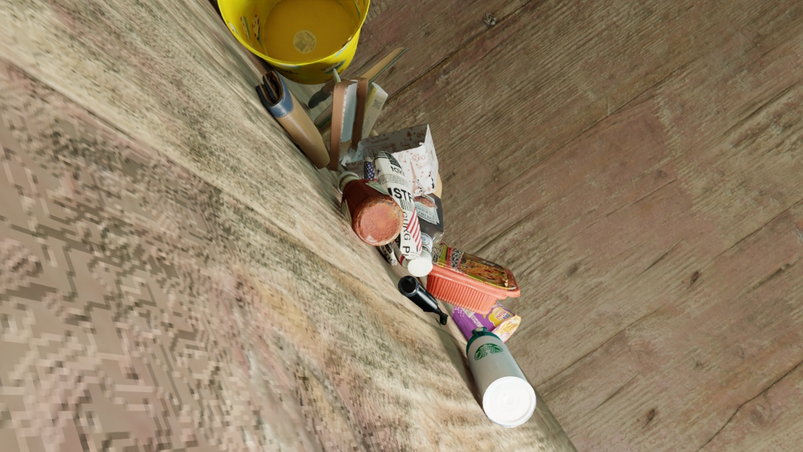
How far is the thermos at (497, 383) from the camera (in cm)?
82.5
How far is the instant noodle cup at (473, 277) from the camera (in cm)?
104.6
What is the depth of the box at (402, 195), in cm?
80.9
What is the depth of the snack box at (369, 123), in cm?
110.2
